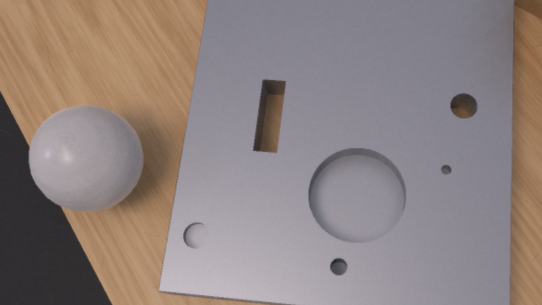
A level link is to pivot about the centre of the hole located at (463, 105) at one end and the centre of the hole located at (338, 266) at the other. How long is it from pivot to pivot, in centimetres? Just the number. 11.0
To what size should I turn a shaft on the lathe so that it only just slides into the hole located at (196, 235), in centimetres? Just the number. 1.4
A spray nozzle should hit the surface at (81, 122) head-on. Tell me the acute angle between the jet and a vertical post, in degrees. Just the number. 26
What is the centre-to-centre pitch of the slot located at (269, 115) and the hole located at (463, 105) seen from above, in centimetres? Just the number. 10.5
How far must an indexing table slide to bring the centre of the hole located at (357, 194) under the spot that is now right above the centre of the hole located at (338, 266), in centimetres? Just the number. 3.9
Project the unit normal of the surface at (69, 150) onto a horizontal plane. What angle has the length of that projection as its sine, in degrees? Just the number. 10
